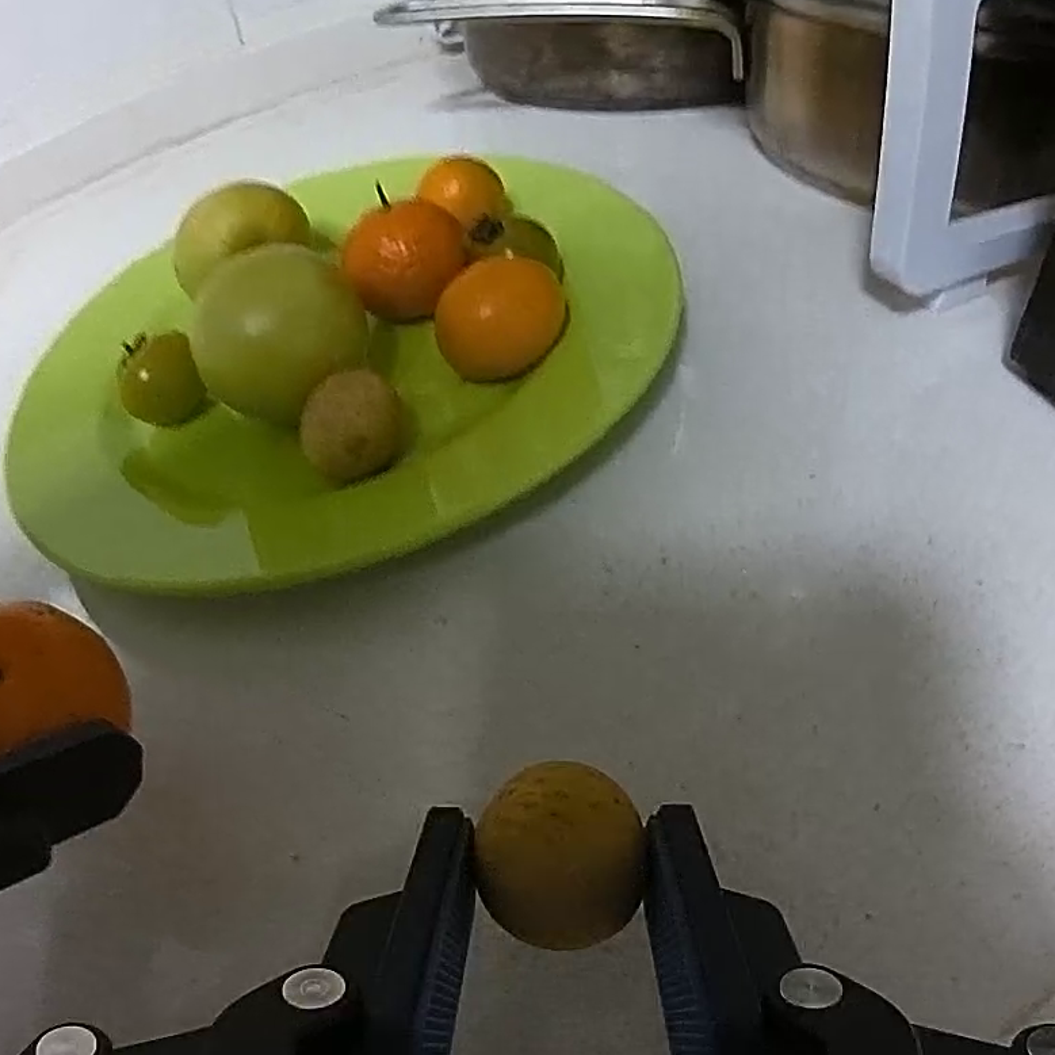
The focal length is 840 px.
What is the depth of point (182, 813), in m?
0.162
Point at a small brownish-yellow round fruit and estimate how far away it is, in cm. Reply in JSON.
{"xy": [557, 832], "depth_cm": 10.7}
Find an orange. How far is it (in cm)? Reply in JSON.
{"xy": [15, 673], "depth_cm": 11.6}
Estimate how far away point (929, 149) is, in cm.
18.5
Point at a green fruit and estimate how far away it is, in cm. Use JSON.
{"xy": [278, 331], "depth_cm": 19.5}
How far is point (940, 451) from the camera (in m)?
0.203
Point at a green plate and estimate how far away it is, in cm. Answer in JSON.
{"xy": [203, 508], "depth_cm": 20.3}
